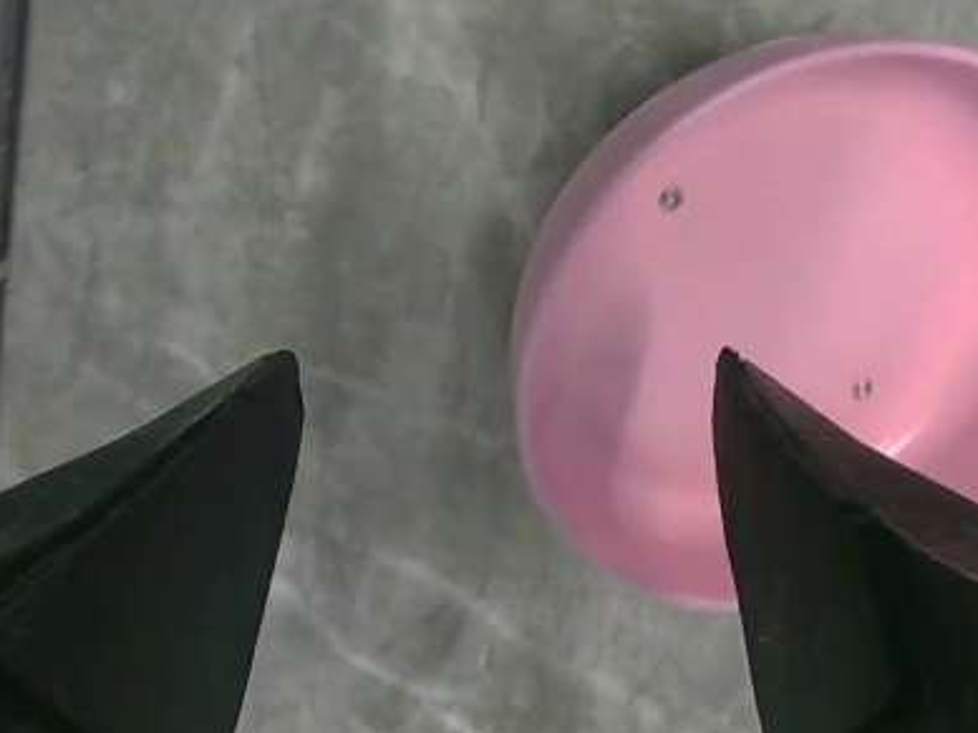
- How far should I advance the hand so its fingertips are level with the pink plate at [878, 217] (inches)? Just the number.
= 1.7
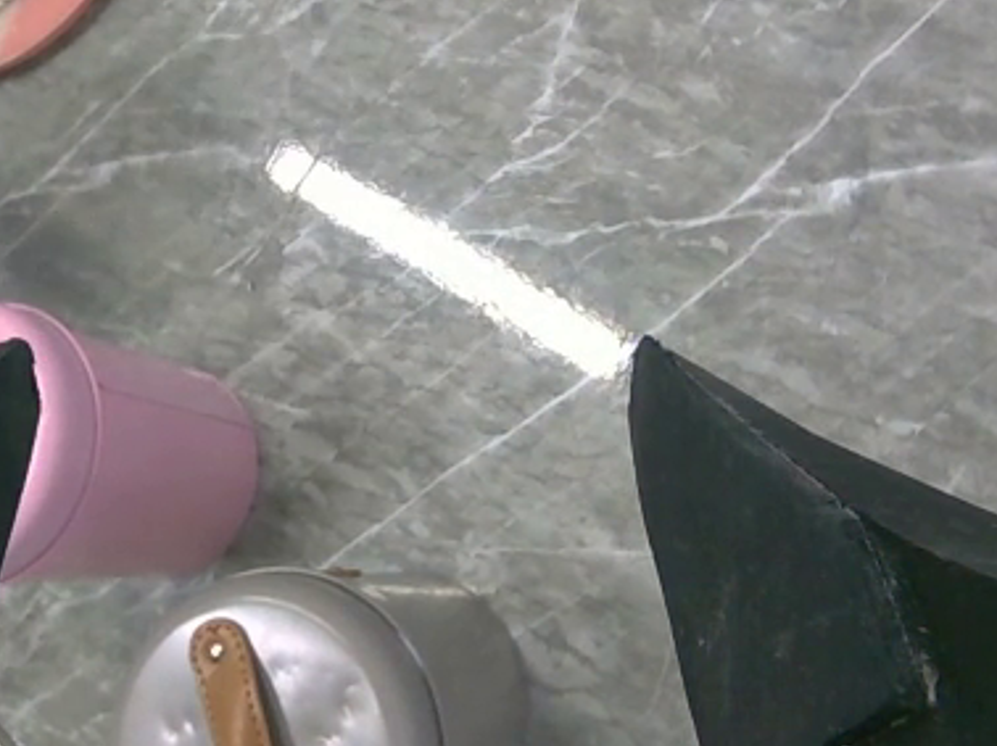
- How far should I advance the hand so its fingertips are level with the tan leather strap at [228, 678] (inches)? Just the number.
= 0.7
